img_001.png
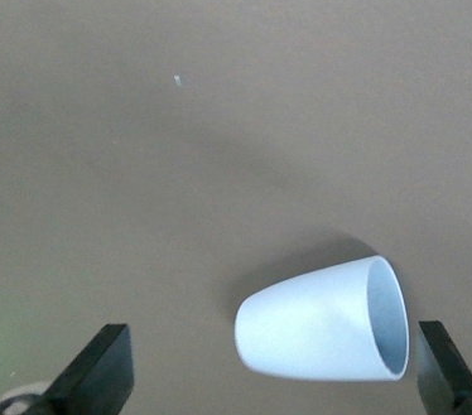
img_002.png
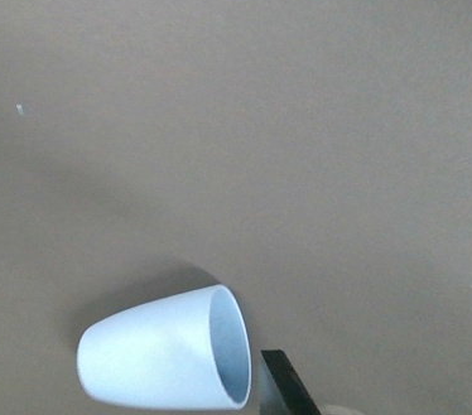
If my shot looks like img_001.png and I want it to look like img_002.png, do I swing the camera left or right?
right
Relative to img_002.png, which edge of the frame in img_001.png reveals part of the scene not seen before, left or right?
left
